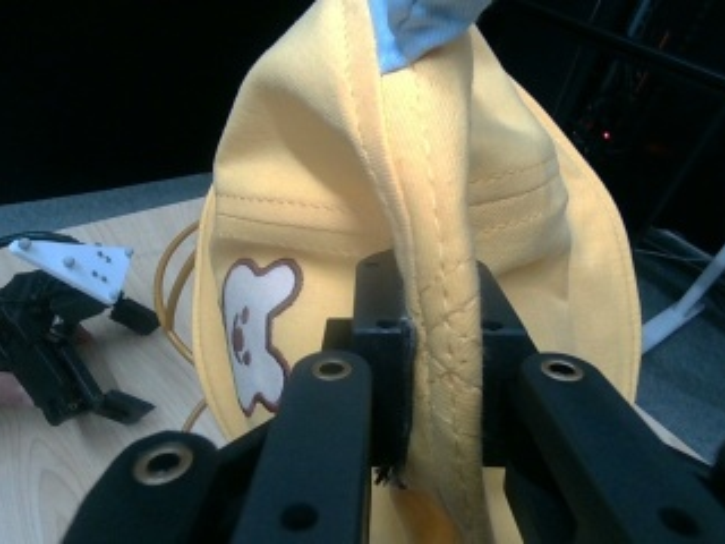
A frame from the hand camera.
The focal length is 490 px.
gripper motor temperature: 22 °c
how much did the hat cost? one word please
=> unknown
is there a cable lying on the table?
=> yes, there's a yellowish cable looping across the table on the left.
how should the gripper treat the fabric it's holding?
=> grip it firmly enough that it doesn't slip, but move slowly so the cloth and stitching don't get pulled.
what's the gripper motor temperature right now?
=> the gripper motor is at 22 °c.
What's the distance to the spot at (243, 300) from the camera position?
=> 145 millimetres
